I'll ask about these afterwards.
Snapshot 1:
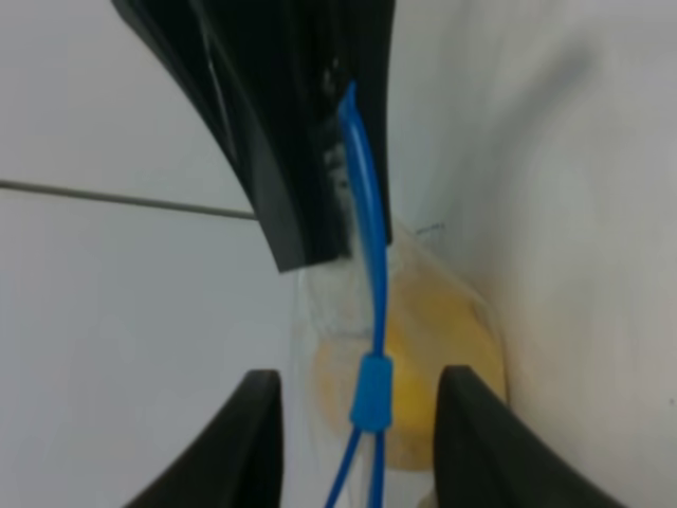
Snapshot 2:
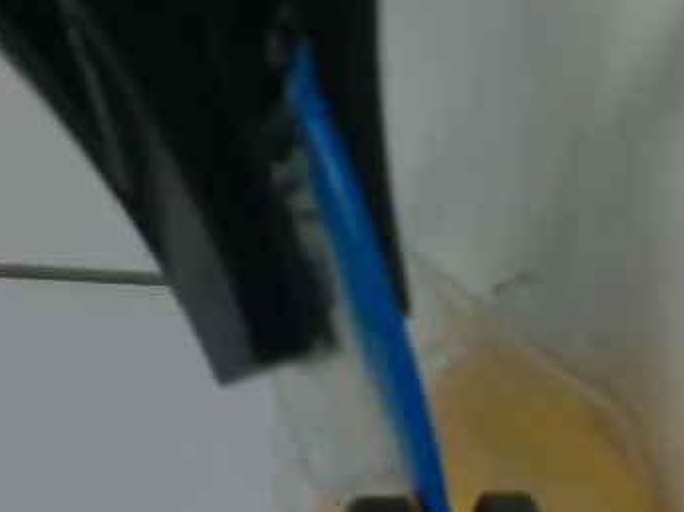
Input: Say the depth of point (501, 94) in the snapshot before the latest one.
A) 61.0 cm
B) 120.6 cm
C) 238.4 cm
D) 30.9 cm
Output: D
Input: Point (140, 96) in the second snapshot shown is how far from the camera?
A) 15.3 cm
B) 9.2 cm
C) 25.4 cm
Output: A
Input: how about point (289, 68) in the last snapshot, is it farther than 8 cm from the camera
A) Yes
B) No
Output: A
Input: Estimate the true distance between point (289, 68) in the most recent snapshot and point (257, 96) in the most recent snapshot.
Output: 0.6 cm
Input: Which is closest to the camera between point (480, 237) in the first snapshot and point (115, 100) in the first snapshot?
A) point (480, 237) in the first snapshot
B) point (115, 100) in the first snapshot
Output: A
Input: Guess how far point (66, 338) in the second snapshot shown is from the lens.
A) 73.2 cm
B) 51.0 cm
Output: B
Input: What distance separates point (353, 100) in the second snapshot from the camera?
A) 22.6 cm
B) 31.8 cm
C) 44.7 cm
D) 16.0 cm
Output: D
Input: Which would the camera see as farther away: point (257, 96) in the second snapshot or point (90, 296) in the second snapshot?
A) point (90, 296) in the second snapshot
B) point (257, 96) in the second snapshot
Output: A
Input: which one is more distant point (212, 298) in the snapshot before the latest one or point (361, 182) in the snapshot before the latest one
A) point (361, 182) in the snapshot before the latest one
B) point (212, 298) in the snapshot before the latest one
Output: B
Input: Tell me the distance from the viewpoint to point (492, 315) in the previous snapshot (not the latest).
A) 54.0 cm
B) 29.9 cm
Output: B
